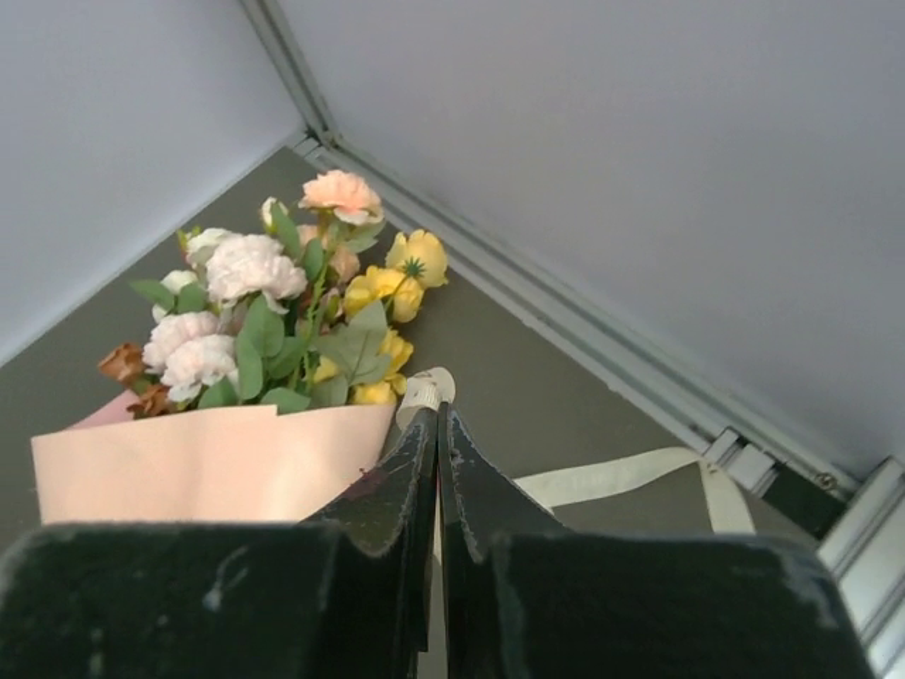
Would a 10 centimetres slot accommodate the yellow peony at pixel [416, 255] widthwise? Return a boolean. true
What's the depth to the bouquet? Roughly is fine. Don't use digits. forty-five centimetres
